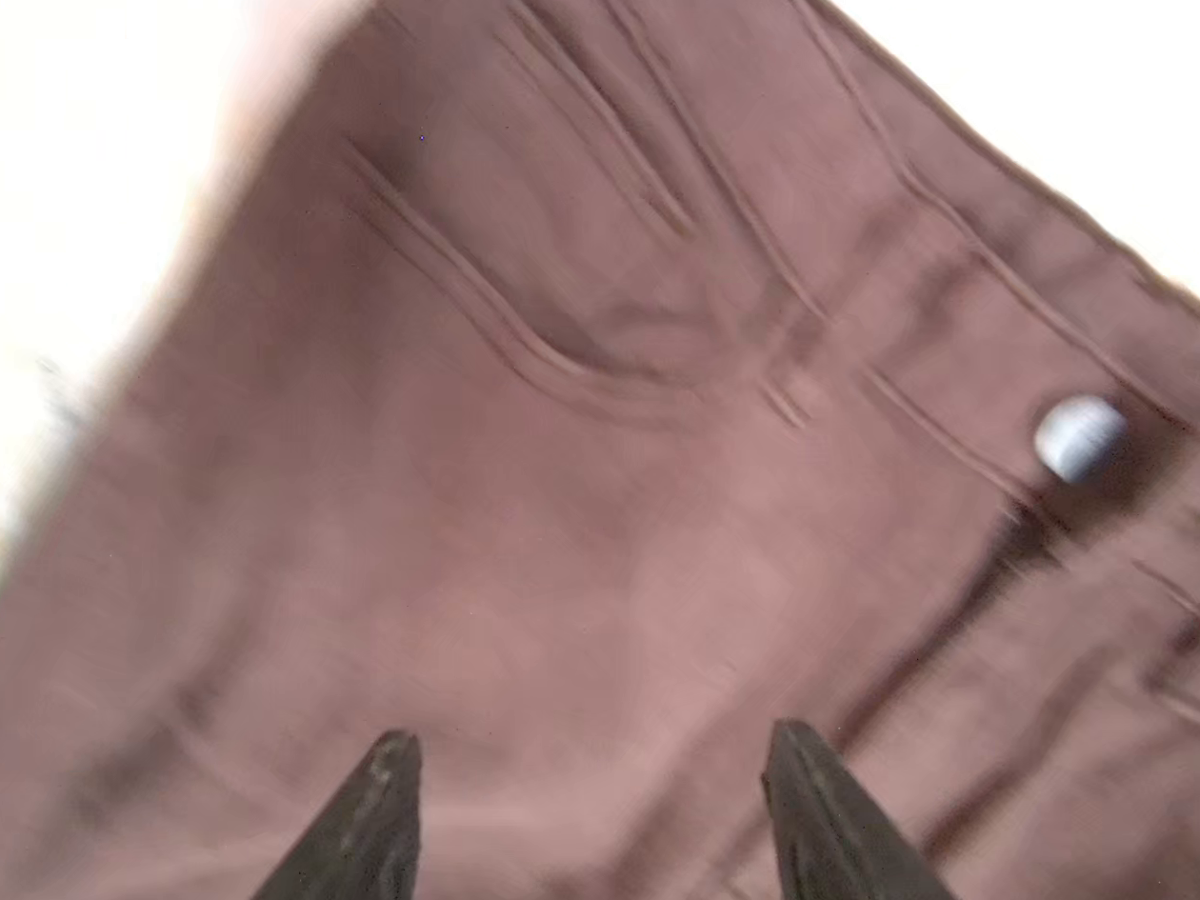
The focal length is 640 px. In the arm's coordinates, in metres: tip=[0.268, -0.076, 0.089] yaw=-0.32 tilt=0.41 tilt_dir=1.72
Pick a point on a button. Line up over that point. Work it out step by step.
Button: pixel (1082, 430)
Spot straight below the gripper: (642, 593)
Offset right in the picture ≈ 0.103 m
Offset up in the picture ≈ 0.044 m
Picture right, in the arm's axes = (cos(yaw), sin(yaw)) = (cos(-0.32), sin(-0.32)) = (0.949, -0.315)
Picture up, in the arm's axes = (-sin(yaw), cos(yaw)) = (0.315, 0.949)
Move = offset right · picture right + offset up · picture up = 0.103 · (0.949, -0.315) + 0.044 · (0.315, 0.949) = (0.112, 0.009) m
Target = tip + move = (0.268, -0.076) + (0.112, 0.009) = (0.380, -0.067) m
Length of the move = √(0.112² + 0.009²) = 0.112 m
Lined up before moving (within 0.02 m)? 0.112 ≥ 0.02, so no
